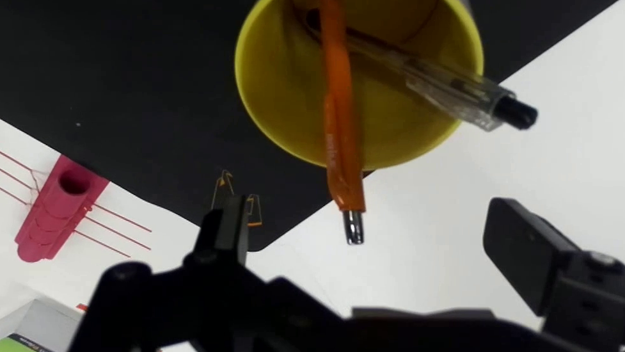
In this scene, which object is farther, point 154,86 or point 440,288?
point 440,288

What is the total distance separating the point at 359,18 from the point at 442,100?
0.318ft

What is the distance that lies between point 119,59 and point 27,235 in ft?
0.783

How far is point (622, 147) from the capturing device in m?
0.272

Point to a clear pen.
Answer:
(445, 81)

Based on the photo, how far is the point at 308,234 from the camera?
0.375 metres

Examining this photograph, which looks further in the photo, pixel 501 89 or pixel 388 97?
pixel 388 97

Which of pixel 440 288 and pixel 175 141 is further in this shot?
pixel 440 288

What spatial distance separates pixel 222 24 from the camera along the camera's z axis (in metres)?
0.243

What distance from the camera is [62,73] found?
0.281m

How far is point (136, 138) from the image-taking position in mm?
316

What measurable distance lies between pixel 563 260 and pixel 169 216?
326mm

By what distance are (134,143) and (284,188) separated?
0.119 meters

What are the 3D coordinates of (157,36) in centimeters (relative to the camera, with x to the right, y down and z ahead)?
(-9.3, -8.4, 25.4)

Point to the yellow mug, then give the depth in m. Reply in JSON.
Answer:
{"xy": [266, 88], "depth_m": 0.170}

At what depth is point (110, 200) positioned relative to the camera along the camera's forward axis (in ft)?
1.248

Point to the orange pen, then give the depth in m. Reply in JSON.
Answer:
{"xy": [342, 100], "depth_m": 0.167}

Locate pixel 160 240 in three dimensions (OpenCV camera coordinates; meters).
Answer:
(-0.147, 0.063, 0.416)

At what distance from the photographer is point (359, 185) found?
163mm

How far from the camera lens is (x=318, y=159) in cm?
17.5
